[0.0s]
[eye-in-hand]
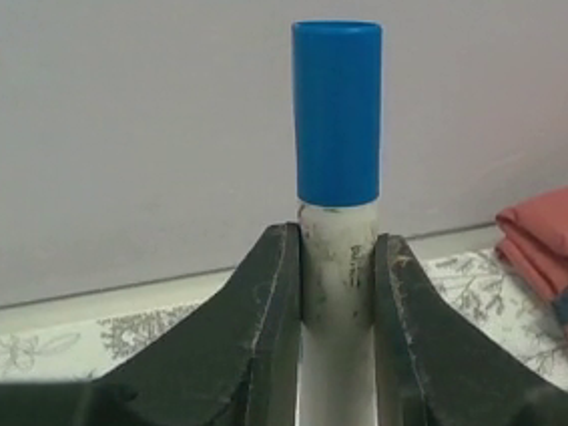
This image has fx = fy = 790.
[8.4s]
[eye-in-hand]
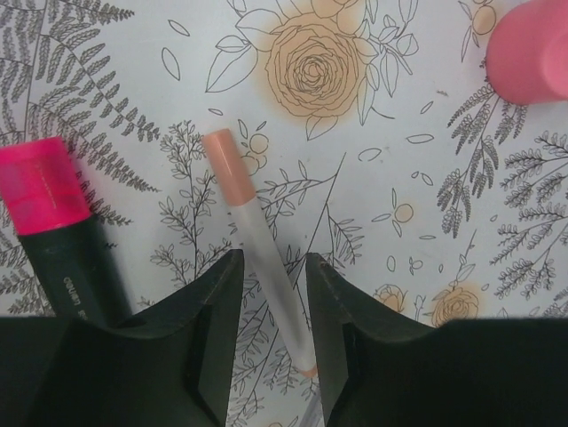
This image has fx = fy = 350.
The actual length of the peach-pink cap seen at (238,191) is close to 0.031 meters.
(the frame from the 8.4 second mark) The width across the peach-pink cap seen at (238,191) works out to 0.013 meters.
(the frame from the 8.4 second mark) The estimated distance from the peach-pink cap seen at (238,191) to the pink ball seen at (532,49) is 0.126 meters.
